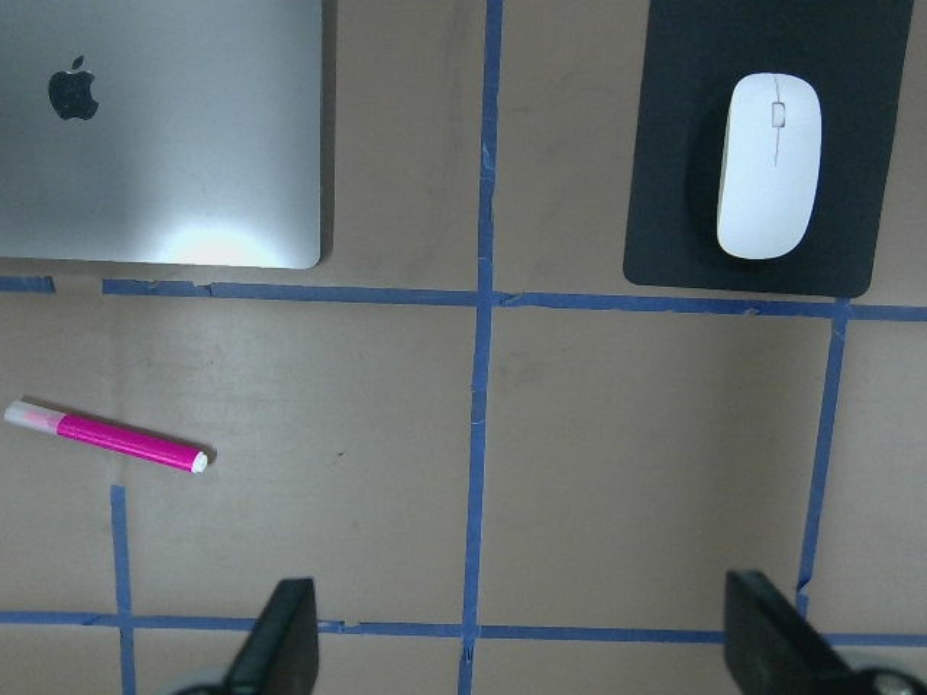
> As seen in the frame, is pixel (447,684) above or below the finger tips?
Below.
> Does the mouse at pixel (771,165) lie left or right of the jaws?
Right.
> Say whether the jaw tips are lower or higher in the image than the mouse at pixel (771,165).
Lower.
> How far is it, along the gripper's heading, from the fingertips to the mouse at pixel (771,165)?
10.5 inches.
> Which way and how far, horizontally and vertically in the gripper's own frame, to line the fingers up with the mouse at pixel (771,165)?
6.8 inches right, then 5.5 inches up.
